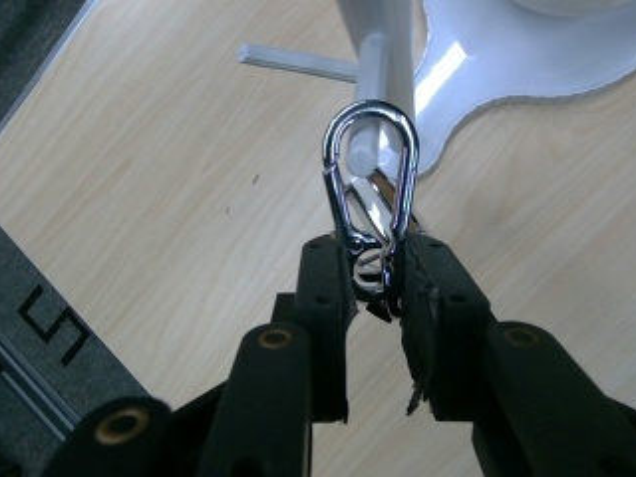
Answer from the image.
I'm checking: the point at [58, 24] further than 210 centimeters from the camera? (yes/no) No.
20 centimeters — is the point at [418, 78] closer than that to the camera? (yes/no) No.
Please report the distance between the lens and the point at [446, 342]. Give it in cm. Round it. 7 centimeters.
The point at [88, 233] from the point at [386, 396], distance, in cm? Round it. 28 centimeters.
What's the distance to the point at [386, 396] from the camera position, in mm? 312 millimeters.
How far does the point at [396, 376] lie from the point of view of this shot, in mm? 311 millimeters.
